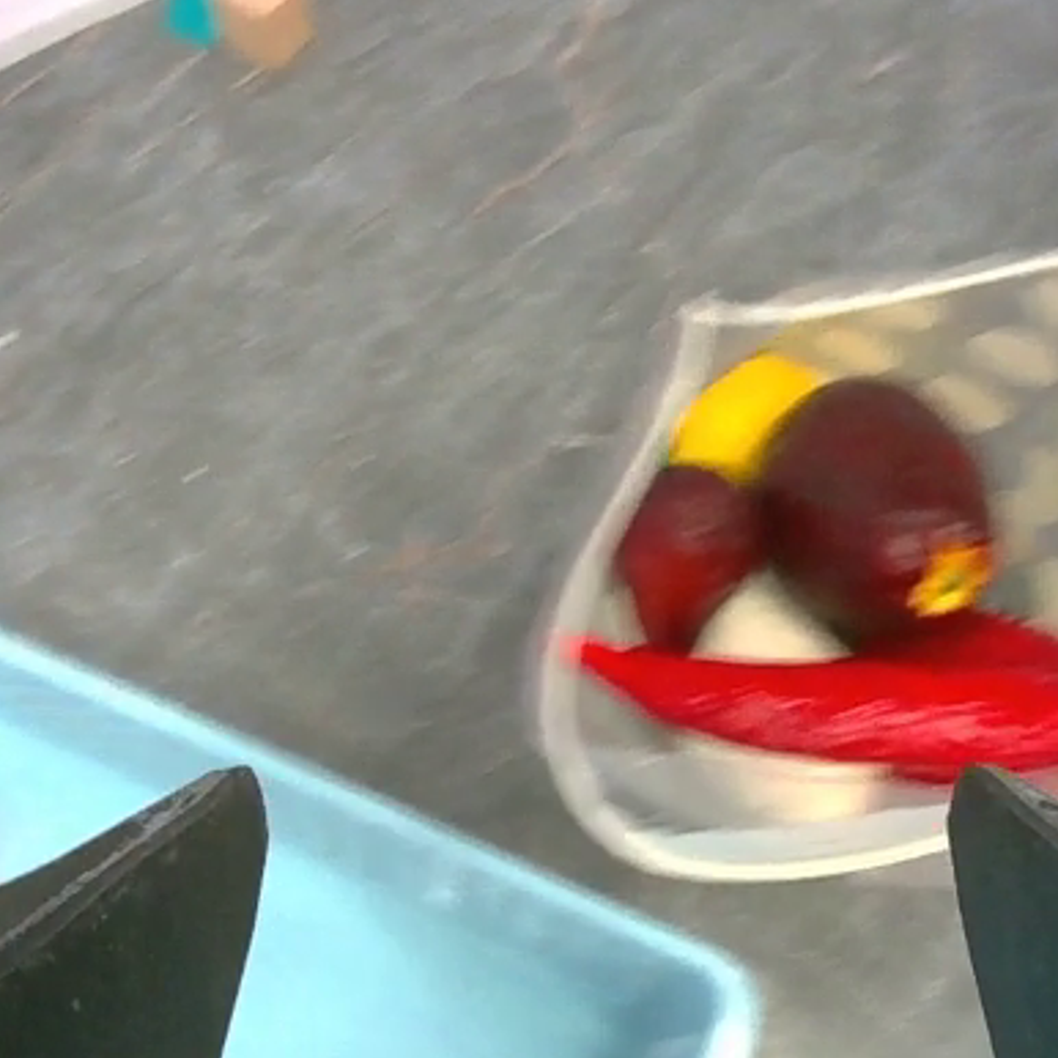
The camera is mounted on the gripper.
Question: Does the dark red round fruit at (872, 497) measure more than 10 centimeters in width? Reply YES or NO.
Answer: NO

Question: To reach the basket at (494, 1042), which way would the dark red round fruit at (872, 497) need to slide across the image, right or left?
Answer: left

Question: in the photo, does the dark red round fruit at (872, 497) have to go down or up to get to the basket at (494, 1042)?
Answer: down

